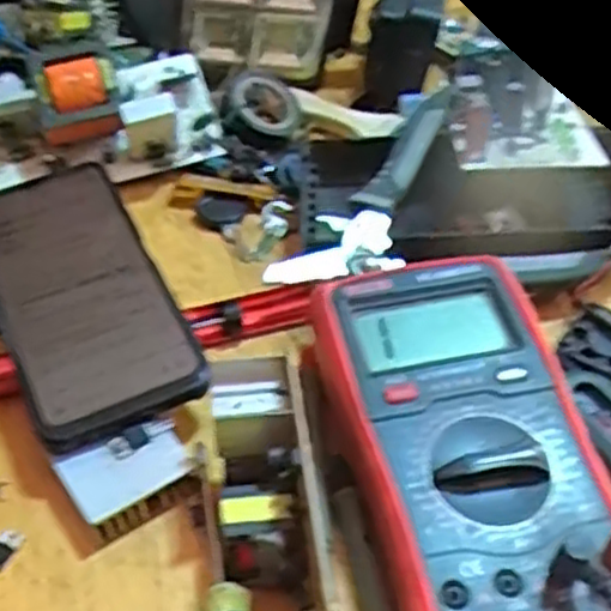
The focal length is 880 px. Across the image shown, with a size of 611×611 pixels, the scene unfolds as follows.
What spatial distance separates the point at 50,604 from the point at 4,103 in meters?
0.298

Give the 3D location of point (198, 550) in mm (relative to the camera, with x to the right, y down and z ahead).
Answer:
(-43, 98, 354)

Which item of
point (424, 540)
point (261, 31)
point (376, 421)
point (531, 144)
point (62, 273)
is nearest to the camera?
point (424, 540)

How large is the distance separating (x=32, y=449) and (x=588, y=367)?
251 millimetres

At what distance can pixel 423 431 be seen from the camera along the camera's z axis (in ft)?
1.105

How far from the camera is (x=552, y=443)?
0.333 m

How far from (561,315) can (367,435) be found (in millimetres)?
156

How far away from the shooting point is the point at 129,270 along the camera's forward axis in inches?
16.20

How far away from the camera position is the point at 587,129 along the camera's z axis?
0.475 meters

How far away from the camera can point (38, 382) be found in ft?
1.278

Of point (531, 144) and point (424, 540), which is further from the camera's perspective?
point (531, 144)

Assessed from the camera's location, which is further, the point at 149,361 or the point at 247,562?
the point at 149,361

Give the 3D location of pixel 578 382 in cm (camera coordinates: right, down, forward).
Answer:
(12.2, 3.5, 39.9)

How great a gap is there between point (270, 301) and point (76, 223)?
0.102 m

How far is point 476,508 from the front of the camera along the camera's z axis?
31.6 cm

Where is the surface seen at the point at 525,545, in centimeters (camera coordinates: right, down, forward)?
(7.6, 8.3, 30.7)

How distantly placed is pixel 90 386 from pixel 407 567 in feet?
0.524

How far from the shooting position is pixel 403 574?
11.99 inches

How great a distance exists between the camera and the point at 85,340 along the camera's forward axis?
1.302 ft

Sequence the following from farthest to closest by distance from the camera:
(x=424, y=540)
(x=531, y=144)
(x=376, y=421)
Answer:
(x=531, y=144) > (x=376, y=421) > (x=424, y=540)

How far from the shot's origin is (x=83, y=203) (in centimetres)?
43.7

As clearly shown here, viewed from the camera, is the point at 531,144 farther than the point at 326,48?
No

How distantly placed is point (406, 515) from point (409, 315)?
0.098m
